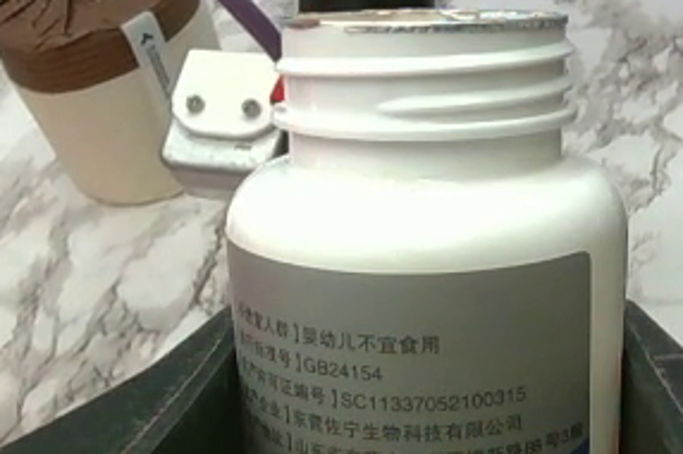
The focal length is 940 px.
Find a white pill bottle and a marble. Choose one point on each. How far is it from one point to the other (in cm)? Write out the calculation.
White pill bottle: at (423, 261), depth ≈ 9.6 cm
Marble: at (22, 297), depth ≈ 49.2 cm
Difference in the image plane ≈ 24.1 cm
Depth difference = 49.2 − 9.6 = 39.6 cm
Distance = √(difference in the image plane² + depth difference²) = √(24.1² + 39.6²) = 46.4 cm
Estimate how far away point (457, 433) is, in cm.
10.0
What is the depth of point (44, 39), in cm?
47.3
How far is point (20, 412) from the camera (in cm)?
43.0
